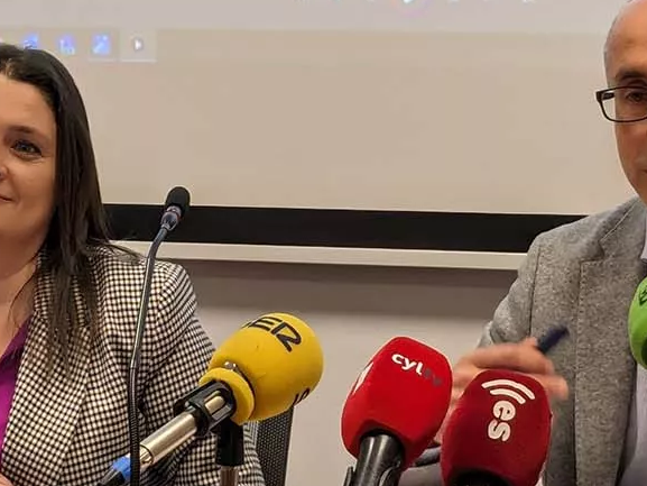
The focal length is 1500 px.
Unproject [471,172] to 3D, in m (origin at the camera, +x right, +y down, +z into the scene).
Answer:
(0.31, -0.15, 3.14)

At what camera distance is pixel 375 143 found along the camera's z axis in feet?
10.5

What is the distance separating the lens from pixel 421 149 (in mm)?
3180

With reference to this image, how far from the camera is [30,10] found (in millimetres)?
3425

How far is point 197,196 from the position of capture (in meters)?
3.34

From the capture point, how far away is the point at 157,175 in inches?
133

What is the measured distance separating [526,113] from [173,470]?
124 centimetres

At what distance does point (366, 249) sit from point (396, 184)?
6.1 inches

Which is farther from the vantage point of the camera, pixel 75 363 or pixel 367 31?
pixel 367 31

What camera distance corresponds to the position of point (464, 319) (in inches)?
125

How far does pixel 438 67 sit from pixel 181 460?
124 centimetres

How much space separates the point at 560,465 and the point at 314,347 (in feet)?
2.43

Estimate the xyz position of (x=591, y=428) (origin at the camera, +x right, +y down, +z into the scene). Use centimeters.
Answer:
(36, 25, 199)

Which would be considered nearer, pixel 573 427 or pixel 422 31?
pixel 573 427

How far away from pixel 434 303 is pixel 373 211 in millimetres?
235

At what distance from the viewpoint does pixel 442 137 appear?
10.4 ft

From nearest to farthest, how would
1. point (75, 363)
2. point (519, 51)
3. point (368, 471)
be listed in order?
point (368, 471) → point (75, 363) → point (519, 51)

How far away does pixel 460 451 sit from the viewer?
47.3 inches

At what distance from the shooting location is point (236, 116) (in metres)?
3.30

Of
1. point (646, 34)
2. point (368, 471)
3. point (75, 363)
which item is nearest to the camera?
point (368, 471)

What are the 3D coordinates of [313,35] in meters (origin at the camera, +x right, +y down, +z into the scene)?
(-0.02, -0.44, 3.23)

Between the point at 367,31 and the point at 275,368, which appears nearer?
the point at 275,368

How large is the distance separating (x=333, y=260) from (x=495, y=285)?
347 mm
